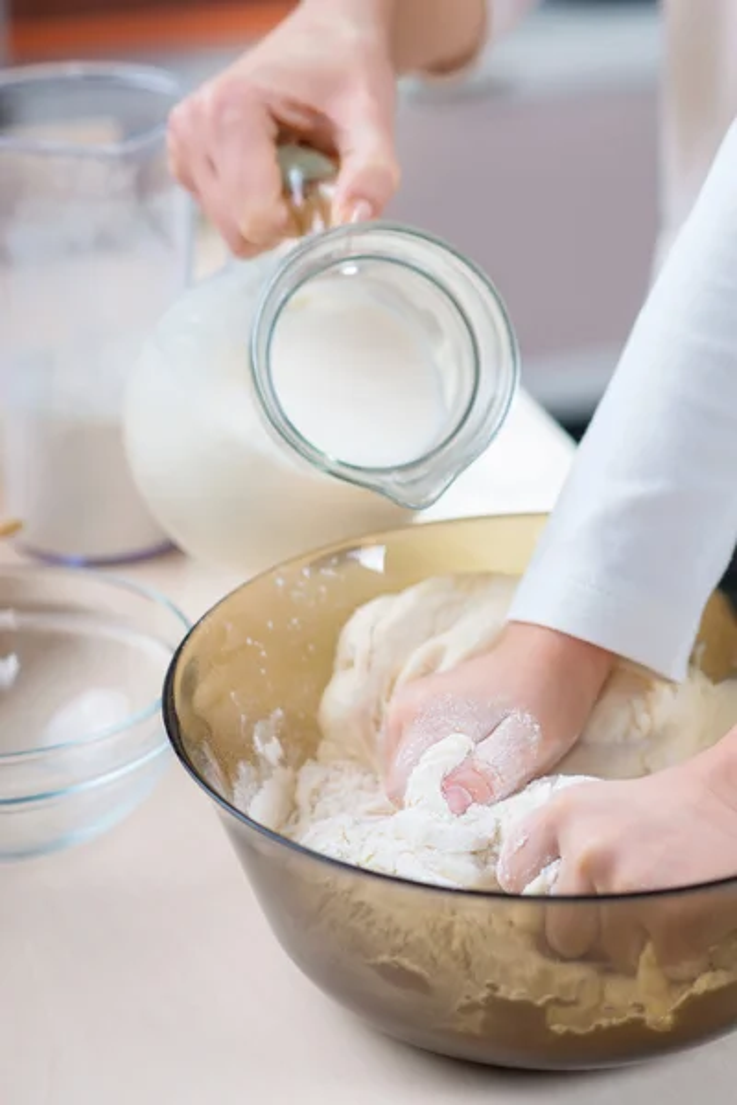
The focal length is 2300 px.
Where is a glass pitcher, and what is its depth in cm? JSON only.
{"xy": [317, 387], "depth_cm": 96.3}
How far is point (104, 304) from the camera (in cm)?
106.2
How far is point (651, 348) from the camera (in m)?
0.890
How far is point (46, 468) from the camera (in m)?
1.064
